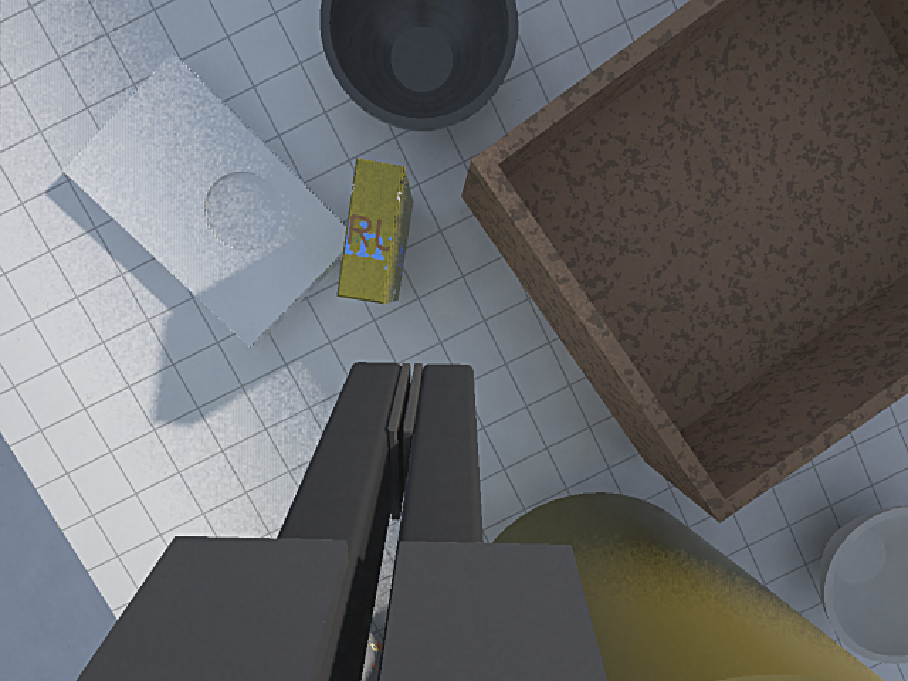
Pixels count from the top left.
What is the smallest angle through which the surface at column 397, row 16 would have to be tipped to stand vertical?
55 degrees
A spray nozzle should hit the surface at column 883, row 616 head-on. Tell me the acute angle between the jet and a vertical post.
49 degrees
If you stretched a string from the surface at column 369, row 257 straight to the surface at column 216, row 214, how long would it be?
104 mm
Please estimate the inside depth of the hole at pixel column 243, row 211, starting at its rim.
3 mm
